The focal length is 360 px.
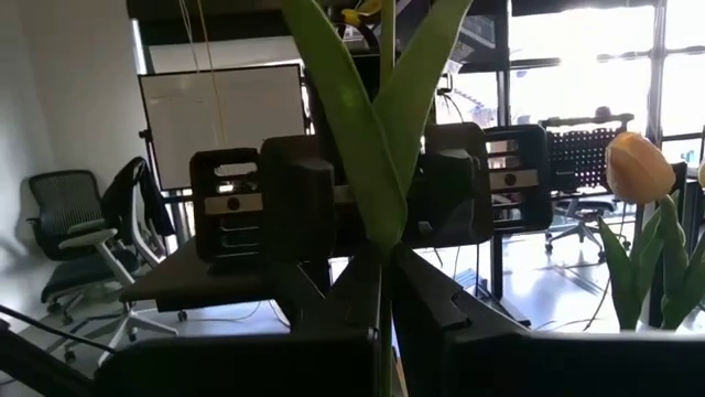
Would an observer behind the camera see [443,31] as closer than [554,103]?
Yes

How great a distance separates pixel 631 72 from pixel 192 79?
3.849m

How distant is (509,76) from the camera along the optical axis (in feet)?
10.776

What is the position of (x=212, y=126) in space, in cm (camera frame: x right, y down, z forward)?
(-112.7, -54.4, 272.6)

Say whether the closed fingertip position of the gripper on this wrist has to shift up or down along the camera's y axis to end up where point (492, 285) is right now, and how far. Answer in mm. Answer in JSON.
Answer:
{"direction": "down", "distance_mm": 601}

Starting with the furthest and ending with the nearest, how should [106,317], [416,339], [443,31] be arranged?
[106,317], [443,31], [416,339]

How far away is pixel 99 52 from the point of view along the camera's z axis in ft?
9.404

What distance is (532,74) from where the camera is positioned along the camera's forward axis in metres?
3.297

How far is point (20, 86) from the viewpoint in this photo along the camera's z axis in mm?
2711

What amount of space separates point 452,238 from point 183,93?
9.816ft

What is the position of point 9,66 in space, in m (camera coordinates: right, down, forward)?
(-2.600, -0.969, 2.641)

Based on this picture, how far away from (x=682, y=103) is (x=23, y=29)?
5.692m

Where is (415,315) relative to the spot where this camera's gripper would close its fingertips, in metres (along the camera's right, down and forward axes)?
(0.001, 0.006, -0.034)

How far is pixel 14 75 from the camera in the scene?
267.7cm

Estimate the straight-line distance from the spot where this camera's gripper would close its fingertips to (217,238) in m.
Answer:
0.104

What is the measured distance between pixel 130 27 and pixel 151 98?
2.288 feet

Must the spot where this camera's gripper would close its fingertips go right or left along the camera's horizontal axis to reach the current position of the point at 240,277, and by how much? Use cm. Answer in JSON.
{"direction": "left", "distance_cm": 26.5}

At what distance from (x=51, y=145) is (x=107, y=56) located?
87.3 centimetres

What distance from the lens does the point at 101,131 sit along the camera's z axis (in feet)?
9.689

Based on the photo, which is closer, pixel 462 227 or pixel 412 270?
pixel 412 270

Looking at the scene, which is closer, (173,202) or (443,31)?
(443,31)

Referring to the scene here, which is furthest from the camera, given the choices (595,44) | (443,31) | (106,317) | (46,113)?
(595,44)

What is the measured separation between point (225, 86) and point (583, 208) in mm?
3110

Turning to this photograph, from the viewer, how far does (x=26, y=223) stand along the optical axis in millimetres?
2655

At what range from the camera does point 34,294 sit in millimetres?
2645

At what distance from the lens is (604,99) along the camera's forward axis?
3.335 metres

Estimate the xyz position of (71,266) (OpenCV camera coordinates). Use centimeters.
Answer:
(-174.4, 41.5, 214.1)
